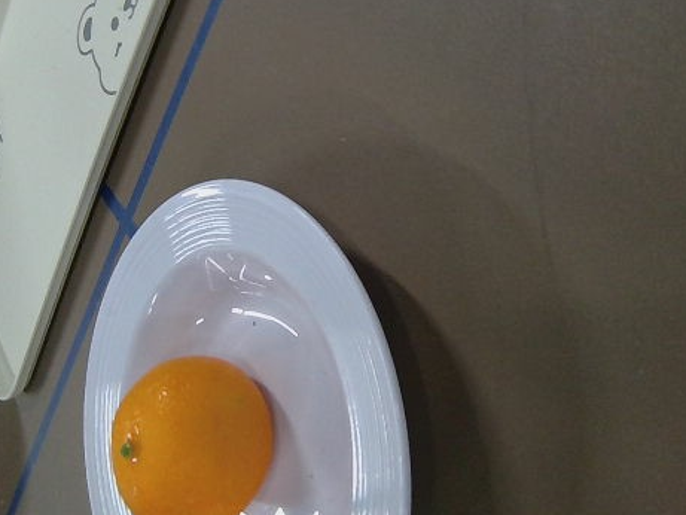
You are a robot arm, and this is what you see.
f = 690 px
[request] Work out how far the surface at <223, 374> is from the camera's viewpoint. Answer in metres. Digits only.
[reply] 0.272
[request] What is the depth value of the surface at <70, 131>? Answer in metres. Digits only.
[reply] 0.446
[request] What's the range from the camera to the surface at <94, 54>? Answer in metres. Digits only.
[reply] 0.425
